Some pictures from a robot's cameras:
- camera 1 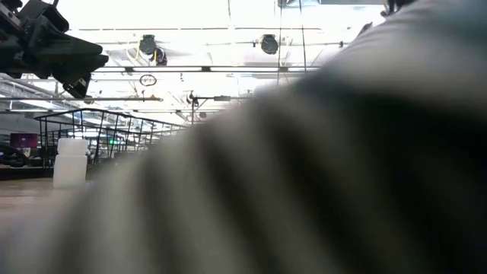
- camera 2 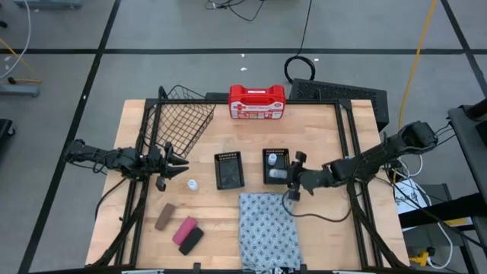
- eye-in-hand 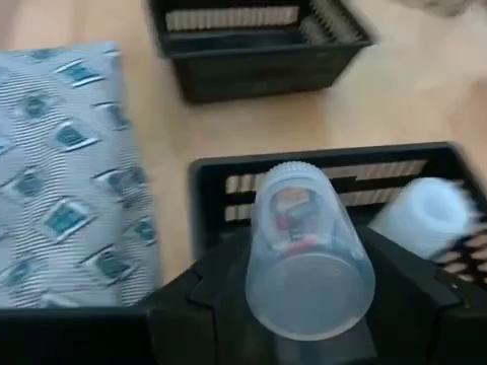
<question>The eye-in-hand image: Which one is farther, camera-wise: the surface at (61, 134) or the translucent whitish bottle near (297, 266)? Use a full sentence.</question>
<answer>For the surface at (61, 134) versus the translucent whitish bottle near (297, 266), the deeper object is the surface at (61, 134).</answer>
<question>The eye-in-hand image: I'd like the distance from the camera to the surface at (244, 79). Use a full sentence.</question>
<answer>The z-distance from the camera to the surface at (244, 79) is 23.4 centimetres.</answer>
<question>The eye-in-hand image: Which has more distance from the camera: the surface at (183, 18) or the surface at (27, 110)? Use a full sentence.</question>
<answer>Given the surface at (27, 110) and the surface at (183, 18), the farther one from the lens is the surface at (183, 18).</answer>
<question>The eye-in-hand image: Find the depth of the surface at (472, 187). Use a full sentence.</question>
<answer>The distance between the lens and the surface at (472, 187) is 16.3 centimetres.</answer>
